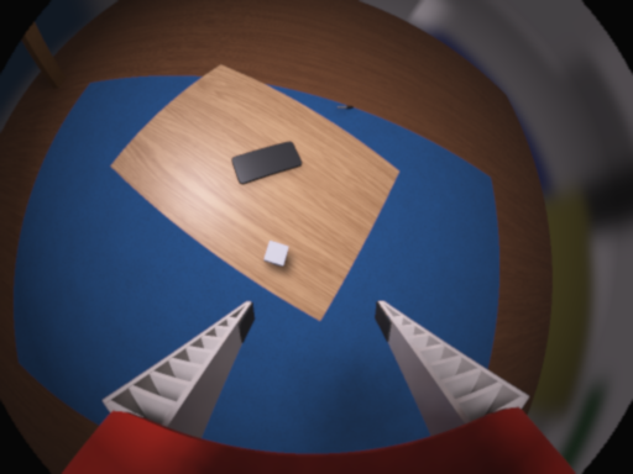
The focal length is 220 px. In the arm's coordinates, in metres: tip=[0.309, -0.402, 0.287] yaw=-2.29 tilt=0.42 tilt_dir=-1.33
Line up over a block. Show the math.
Block: pixel (276, 253)
Where the gripper would land: (277, 289)
Offset right in the image ≈ -0.005 m
Offset up in the image ≈ 0.065 m
Image right, in the arm's axes = (cos(yaw), sin(yaw)) = (cos(-2.29), sin(-2.29)) = (-0.659, -0.752)
Image up, in the arm's axes = (-sin(yaw), cos(yaw)) = (0.752, -0.659)
Move = offset right × image right + offset up × image up = -0.005 × (-0.659, -0.752) + 0.065 × (0.752, -0.659) = (0.052, -0.039) m
New position = tip + move = (0.309, -0.402) + (0.052, -0.039) = (0.361, -0.441) m
Distance to move = √(0.052² + (-0.039)²) = 0.065 m
Already lined up (within 0.02 m)? 0.065 ≥ 0.02, so no
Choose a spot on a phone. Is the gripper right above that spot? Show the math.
Phone: pixel (266, 162)
Where the gripper would land: (277, 289)
Offset right in the image ≈ -0.032 m
Offset up in the image ≈ 0.259 m
Image right, in the arm's axes = (cos(yaw), sin(yaw)) = (cos(-2.29), sin(-2.29)) = (-0.659, -0.752)
Image up, in the arm's axes = (-sin(yaw), cos(yaw)) = (0.752, -0.659)
Move = offset right × image right + offset up × image up = -0.032 × (-0.659, -0.752) + 0.259 × (0.752, -0.659) = (0.216, -0.147) m
New position = tip + move = (0.309, -0.402) + (0.216, -0.147) = (0.525, -0.549) m
Distance to move = √(0.216² + (-0.147)²) = 0.261 m
Lined up (within 0.02 m)? 0.261 ≥ 0.02, so no
